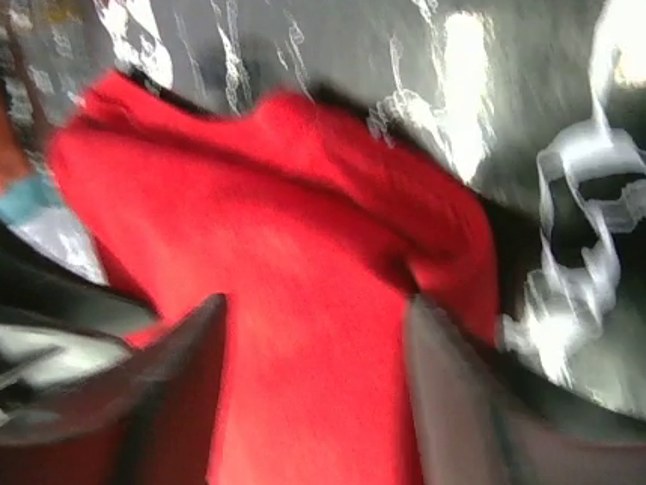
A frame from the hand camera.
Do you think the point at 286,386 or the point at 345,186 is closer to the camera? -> the point at 345,186
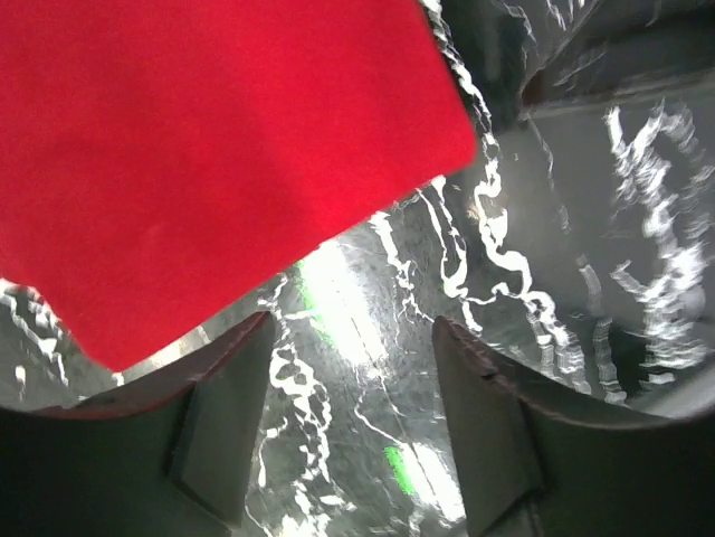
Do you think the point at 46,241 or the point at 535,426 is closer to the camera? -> the point at 535,426
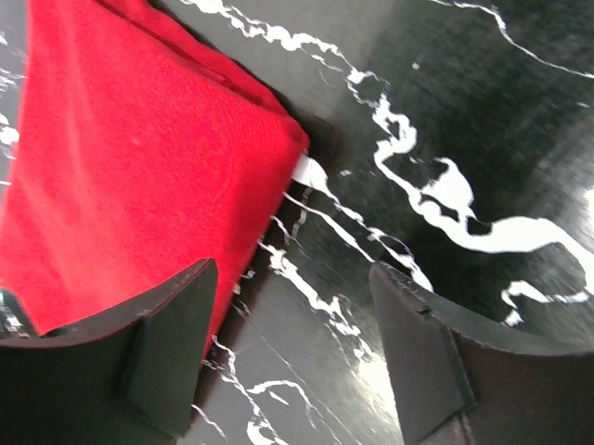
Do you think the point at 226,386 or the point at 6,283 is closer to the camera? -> the point at 226,386
